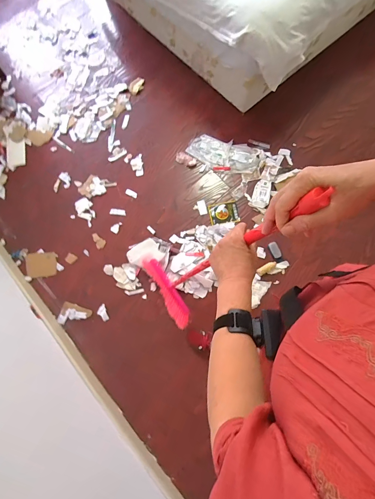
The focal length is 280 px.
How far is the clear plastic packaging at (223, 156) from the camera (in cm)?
135.9
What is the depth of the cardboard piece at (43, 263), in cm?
126.8
